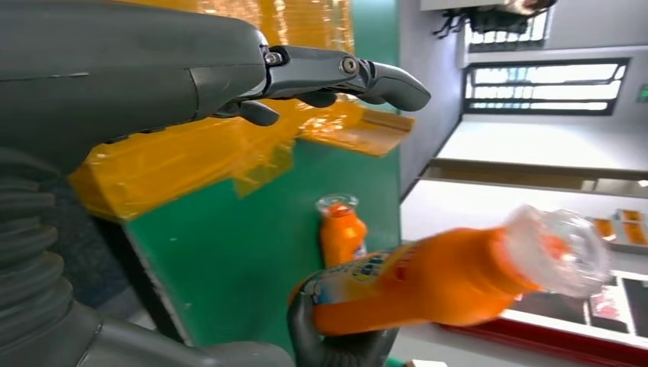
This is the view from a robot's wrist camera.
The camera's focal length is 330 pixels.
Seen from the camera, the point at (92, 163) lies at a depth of 254 mm.
